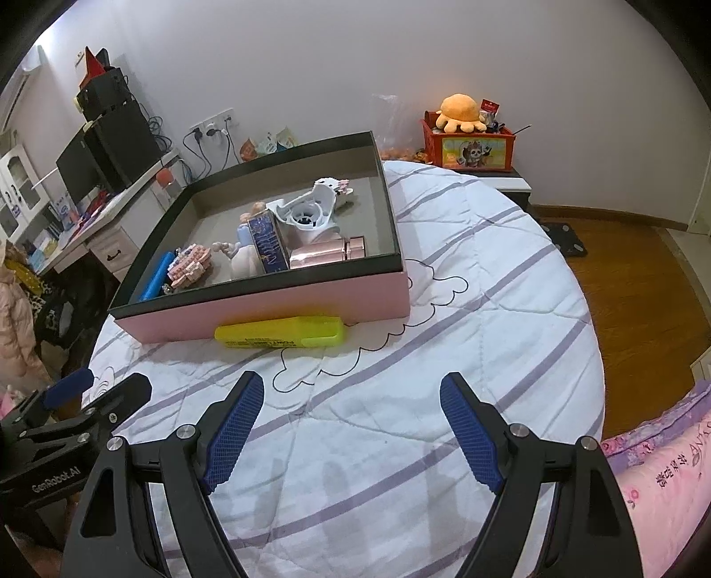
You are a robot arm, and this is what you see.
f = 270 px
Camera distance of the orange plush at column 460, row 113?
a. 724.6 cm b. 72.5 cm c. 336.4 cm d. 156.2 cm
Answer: b.
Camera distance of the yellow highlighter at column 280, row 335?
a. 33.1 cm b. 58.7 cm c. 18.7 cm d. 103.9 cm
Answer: c.
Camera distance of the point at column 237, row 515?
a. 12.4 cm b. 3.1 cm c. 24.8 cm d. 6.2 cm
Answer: a.
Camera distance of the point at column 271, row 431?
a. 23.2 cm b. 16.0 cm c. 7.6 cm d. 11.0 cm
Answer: b.
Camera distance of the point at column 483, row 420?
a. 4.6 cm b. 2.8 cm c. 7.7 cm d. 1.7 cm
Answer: c.
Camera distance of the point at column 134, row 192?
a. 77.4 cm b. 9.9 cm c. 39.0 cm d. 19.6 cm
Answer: a.
